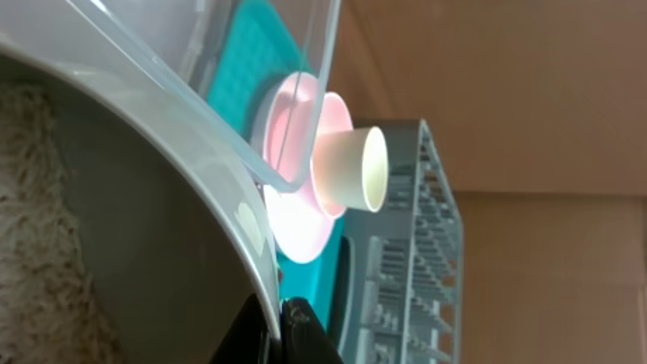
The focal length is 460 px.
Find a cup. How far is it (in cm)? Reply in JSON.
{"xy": [350, 161], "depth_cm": 39.0}
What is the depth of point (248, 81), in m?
0.398
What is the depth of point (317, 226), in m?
0.487
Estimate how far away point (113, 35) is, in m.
0.145
